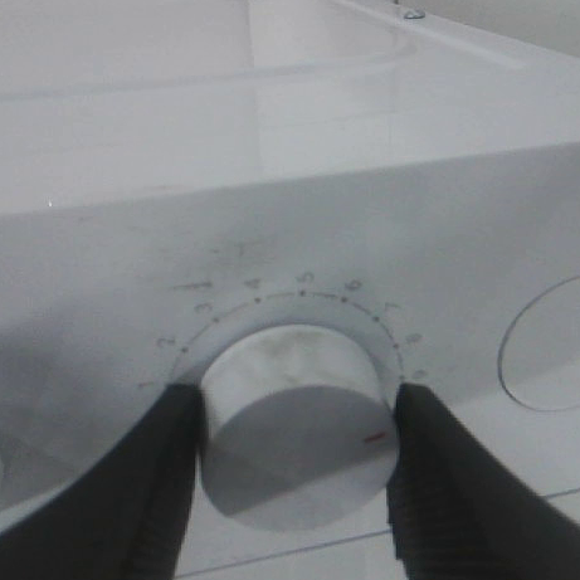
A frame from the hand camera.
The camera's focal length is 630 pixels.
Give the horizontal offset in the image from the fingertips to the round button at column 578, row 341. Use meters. 0.059 meters to the right
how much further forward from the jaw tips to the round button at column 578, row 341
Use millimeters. ~16 millimeters
